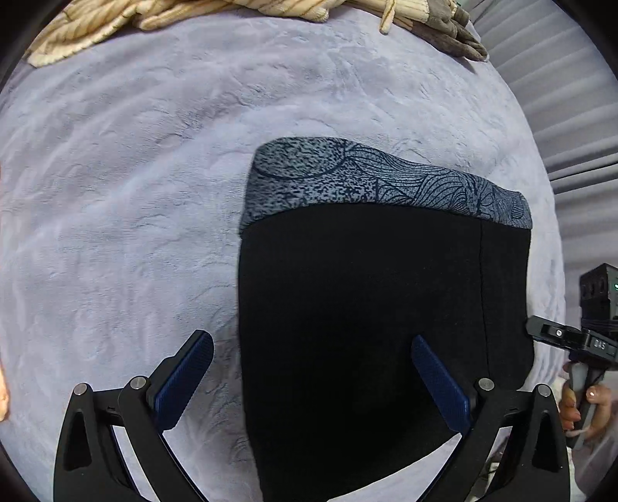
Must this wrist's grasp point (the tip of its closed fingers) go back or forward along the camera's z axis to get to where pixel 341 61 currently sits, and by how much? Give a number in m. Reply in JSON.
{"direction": "forward", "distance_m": 0.040}

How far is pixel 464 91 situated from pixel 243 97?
34.9 cm

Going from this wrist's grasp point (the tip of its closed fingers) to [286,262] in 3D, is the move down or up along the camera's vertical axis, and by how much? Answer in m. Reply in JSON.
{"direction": "up", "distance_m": 0.035}

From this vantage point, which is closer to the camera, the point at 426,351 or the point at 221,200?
the point at 426,351

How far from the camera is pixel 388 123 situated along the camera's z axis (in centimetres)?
16.8

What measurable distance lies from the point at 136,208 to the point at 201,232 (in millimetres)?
50

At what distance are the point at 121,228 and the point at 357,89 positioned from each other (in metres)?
0.221

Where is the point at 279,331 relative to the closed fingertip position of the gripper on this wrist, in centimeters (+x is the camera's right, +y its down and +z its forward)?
(-1.5, -0.3, -2.4)

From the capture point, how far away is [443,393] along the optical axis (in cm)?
7.5

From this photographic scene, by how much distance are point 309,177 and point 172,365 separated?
0.344ft

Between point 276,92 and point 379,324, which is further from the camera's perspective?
point 276,92

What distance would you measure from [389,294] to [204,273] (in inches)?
4.25

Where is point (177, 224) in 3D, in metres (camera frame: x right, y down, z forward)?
(-0.083, -0.023, 0.130)

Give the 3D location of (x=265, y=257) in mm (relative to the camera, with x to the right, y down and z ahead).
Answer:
(-21, -2, 111)

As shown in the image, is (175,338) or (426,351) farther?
(175,338)

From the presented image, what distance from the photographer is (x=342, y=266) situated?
11.6 cm

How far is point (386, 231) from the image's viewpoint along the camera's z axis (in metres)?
0.123

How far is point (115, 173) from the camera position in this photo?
113mm

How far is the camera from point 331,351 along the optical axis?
0.108 meters

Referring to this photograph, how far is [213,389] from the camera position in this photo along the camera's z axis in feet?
0.416

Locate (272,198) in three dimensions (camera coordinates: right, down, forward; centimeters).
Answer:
(-1.9, -3.1, 11.0)

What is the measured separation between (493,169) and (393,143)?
18.6cm

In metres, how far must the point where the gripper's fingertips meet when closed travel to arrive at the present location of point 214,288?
0.062

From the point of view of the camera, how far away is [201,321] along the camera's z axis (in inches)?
5.17

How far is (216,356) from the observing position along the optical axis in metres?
0.131
